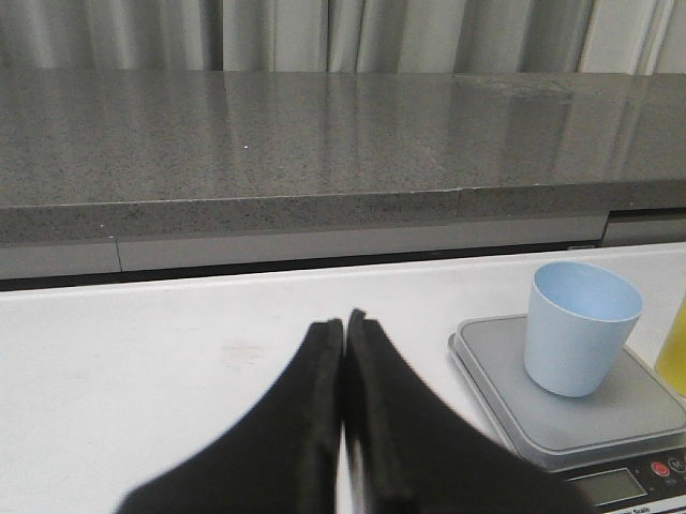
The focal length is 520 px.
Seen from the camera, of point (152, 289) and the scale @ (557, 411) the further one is point (152, 289).
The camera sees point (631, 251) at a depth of 67.9 cm.
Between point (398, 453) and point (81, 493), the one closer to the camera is point (398, 453).
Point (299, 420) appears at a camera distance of 7.7 cm.
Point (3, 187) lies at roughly 54.0 cm from the camera.
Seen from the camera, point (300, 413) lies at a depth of 7.9 cm.
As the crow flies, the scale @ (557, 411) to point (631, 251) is 37.5 cm.
